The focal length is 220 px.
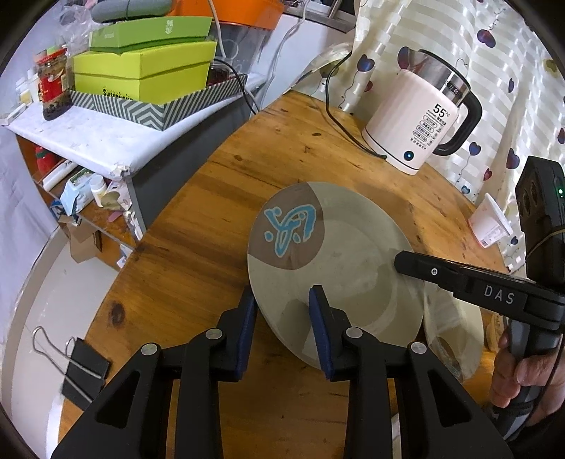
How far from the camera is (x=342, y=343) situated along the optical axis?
0.242 ft

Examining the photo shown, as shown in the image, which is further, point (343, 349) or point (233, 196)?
point (233, 196)

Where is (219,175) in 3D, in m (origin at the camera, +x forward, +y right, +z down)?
(0.199, -0.060, -0.060)

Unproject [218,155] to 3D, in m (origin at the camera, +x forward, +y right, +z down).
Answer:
(0.216, -0.067, -0.087)

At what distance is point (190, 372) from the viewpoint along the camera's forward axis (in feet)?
0.18

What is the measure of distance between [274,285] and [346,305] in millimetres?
58

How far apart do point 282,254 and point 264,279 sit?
23 mm

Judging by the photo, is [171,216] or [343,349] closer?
[343,349]

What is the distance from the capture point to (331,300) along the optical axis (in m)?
0.14

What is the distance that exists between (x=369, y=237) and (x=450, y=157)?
0.57m

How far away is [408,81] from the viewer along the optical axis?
0.823 feet

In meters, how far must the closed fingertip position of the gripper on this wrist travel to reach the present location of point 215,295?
0.04

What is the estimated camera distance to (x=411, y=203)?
29.5 centimetres

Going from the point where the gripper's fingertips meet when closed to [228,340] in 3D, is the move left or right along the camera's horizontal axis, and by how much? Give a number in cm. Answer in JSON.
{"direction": "left", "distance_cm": 2.0}

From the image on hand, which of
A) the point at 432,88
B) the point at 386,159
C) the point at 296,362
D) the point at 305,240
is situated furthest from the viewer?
the point at 386,159

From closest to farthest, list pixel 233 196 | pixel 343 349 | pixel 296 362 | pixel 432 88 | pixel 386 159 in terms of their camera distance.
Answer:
1. pixel 343 349
2. pixel 296 362
3. pixel 233 196
4. pixel 432 88
5. pixel 386 159

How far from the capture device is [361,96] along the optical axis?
0.42 m

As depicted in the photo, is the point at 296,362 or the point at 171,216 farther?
the point at 171,216

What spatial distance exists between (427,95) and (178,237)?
0.40 metres

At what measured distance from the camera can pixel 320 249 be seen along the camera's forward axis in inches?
6.15

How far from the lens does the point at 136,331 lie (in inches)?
4.16

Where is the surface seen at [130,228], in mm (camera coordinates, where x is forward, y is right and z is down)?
(408, -341, -17)

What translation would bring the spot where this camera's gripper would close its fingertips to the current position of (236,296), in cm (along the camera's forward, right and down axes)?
(1.1, -3.0, 0.6)

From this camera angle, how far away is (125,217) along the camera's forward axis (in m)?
0.41

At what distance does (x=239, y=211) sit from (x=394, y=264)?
0.454ft

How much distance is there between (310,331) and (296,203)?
0.09 metres

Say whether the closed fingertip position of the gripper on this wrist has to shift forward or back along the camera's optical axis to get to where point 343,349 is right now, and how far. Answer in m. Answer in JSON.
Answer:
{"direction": "back", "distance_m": 0.059}
